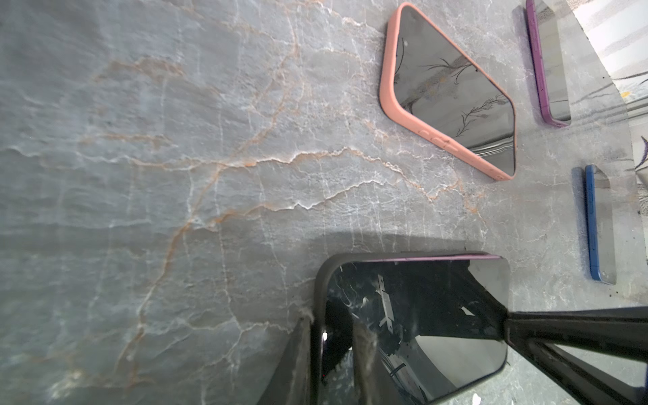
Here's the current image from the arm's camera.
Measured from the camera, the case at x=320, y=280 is 0.10 m away.
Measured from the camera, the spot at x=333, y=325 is 0.09 m away.
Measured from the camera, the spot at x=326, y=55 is 0.12 m away.
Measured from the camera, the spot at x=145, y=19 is 0.08 m away.
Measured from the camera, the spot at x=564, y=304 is 0.24 m away.
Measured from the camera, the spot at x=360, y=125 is 0.13 m away.
